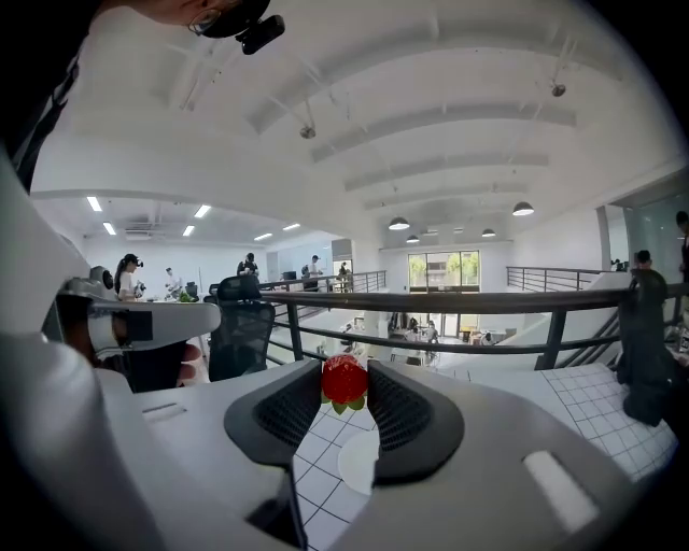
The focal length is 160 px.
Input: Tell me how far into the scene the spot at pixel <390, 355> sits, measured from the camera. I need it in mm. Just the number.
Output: 4773
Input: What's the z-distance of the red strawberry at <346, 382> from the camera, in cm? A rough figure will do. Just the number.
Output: 9
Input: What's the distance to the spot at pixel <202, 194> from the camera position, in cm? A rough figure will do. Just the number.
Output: 154
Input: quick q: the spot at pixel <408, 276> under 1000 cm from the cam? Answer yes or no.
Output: Yes
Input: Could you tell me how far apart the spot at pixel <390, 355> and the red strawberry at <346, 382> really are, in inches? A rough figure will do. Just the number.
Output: 214
